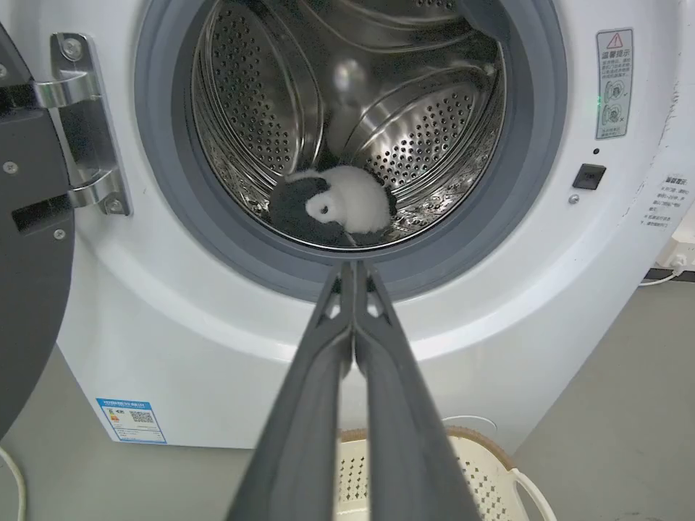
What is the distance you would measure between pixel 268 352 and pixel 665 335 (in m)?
0.99

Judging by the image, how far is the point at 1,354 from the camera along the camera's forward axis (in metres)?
0.26

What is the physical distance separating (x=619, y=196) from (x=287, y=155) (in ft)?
1.78

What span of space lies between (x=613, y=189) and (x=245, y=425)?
0.51 m

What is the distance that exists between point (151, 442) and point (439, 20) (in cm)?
77.8

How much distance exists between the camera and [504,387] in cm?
43.9

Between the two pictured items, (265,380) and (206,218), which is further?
(265,380)

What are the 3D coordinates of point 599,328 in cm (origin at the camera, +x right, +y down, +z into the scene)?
(27.8, 7.6, 37.8)

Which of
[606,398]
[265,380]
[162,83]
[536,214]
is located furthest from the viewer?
[606,398]

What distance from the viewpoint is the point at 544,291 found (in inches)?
13.96

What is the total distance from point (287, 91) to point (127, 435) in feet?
1.94

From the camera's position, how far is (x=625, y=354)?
2.557 ft

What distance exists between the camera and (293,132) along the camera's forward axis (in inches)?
25.87

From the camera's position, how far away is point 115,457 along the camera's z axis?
20.54 inches

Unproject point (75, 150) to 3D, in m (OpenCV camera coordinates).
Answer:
(-0.217, -0.088, 0.281)

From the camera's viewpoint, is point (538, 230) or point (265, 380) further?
point (265, 380)

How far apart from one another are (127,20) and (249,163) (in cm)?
43.7

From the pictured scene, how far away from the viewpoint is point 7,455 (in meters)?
0.50

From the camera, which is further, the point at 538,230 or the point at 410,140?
the point at 410,140

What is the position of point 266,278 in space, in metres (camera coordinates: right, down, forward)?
(-0.083, 0.018, 0.363)

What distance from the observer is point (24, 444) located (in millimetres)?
521

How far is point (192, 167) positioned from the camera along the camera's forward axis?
32.5 cm

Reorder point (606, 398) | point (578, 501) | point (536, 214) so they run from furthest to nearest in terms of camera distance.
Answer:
point (606, 398)
point (578, 501)
point (536, 214)
